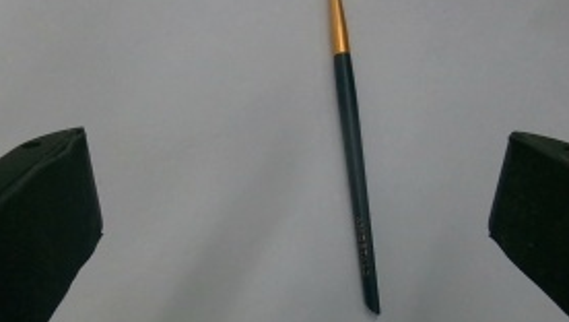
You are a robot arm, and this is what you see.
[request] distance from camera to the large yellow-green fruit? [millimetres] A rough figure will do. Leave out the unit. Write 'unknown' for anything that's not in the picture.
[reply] unknown
